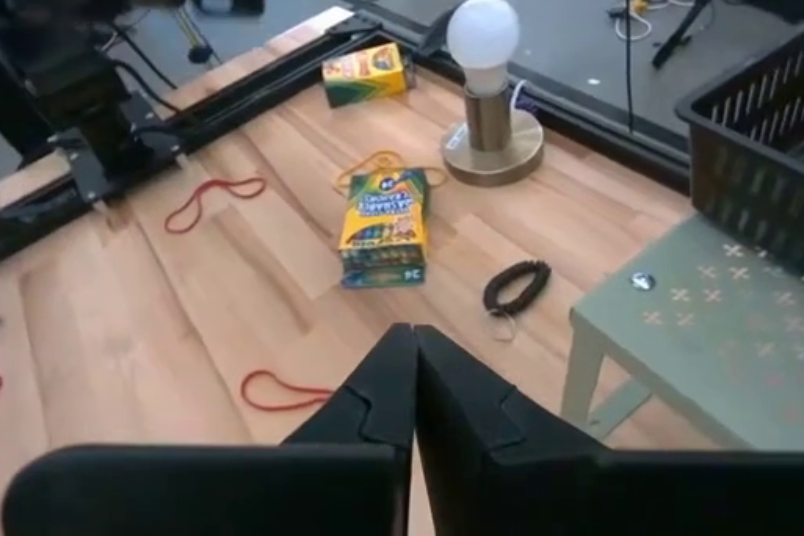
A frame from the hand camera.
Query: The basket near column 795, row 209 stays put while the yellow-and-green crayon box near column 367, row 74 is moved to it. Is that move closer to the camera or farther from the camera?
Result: closer
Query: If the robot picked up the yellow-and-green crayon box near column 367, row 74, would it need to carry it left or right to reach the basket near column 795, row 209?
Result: right
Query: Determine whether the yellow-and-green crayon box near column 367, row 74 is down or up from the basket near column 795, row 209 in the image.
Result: up
